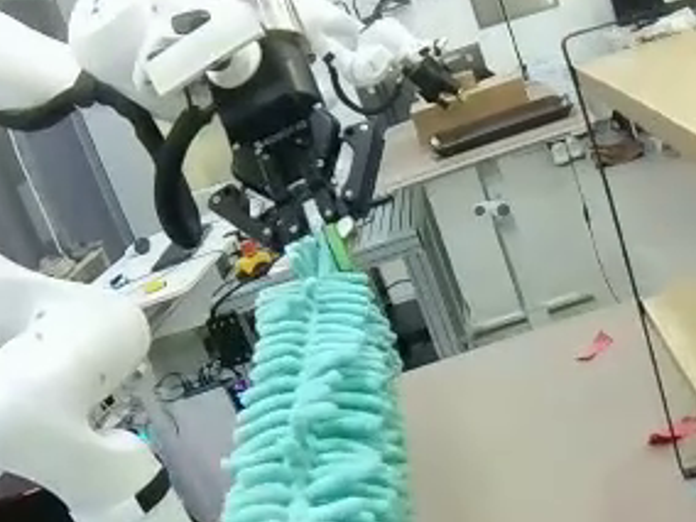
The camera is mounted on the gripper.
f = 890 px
From where the camera is, is the surface at <128, 359> the more distant one compared to the surface at <400, 263>? No.
In this photo, does the surface at <508, 356> lie less than 2000 mm from the point the shot was taken from? Yes.
Checking: how far is the surface at <528, 136> from my camera right now? Use mm. No need to be exact. 2237
